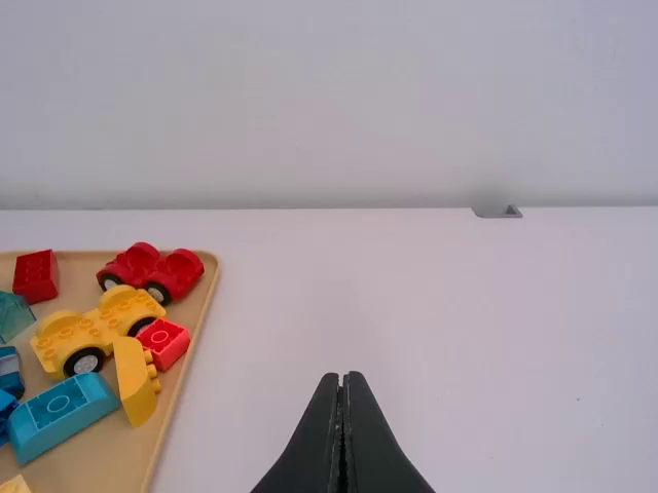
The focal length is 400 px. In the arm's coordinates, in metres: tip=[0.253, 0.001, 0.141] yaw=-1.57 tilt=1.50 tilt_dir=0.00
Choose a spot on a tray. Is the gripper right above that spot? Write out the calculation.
Tray: at (113, 453)
Going straight down, the gripper lands: below the picture
Gap right in the picture ~ -0.152 m
Gap up in the picture ~ 0.097 m
Picture right, in the arm's axes = (cos(yaw), sin(yaw)) = (cos(-1.57), sin(-1.57)) = (0.001, -1.000)
Picture up, in the arm's axes = (-sin(yaw), cos(yaw)) = (1.000, 0.001)
Move = gap right * picture right + gap up * picture up = -0.152 * (0.001, -1.000) + 0.097 * (1.000, 0.001) = (0.097, 0.152) m
Target = tip + move = (0.253, 0.001) + (0.097, 0.152) = (0.350, 0.153) m
Distance to move = sqrt(0.097**2 + 0.152**2) = 0.180 m
Lined up (within 0.02 m)? 0.180 >= 0.02, so no
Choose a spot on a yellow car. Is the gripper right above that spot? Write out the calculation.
Yellow car: at (83, 334)
Going straight down, the gripper lands: below the picture
Gap right in the picture ~ -0.211 m
Gap up in the picture ~ 0.183 m
Picture right, in the arm's axes = (cos(yaw), sin(yaw)) = (cos(-1.57), sin(-1.57)) = (0.001, -1.000)
Picture up, in the arm's axes = (-sin(yaw), cos(yaw)) = (1.000, 0.001)
Move = gap right * picture right + gap up * picture up = -0.211 * (0.001, -1.000) + 0.183 * (1.000, 0.001) = (0.183, 0.211) m
Target = tip + move = (0.253, 0.001) + (0.183, 0.211) = (0.436, 0.212) m
Distance to move = sqrt(0.183**2 + 0.211**2) = 0.279 m
Lined up (within 0.02 m)? 0.279 >= 0.02, so no
